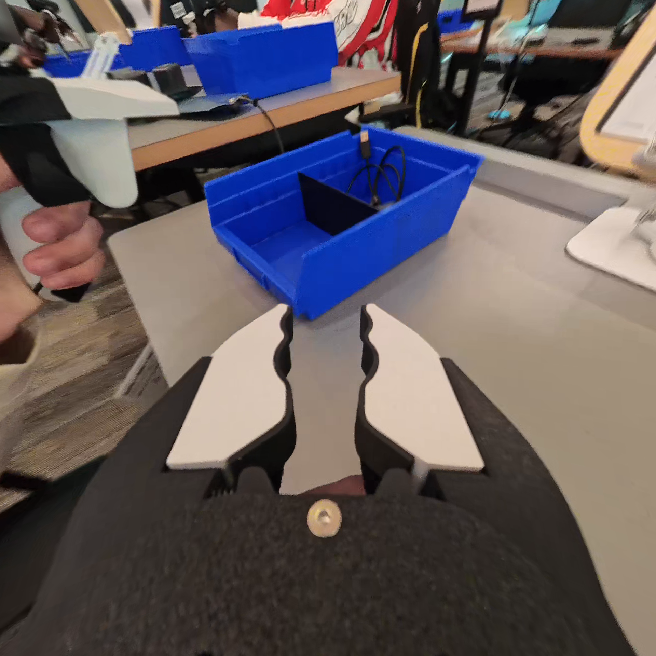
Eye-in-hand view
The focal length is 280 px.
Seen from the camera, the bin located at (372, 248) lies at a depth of 301 millimeters.
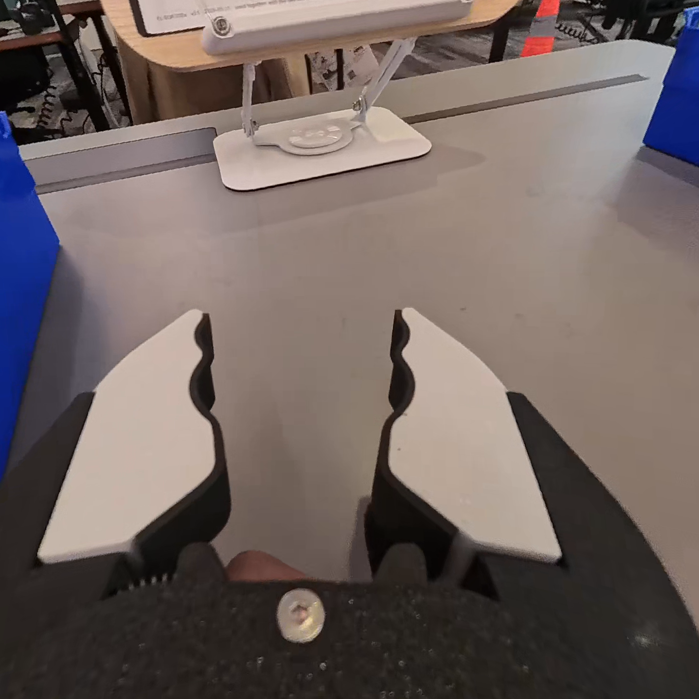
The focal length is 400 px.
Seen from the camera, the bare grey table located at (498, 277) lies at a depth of 285 millimeters.
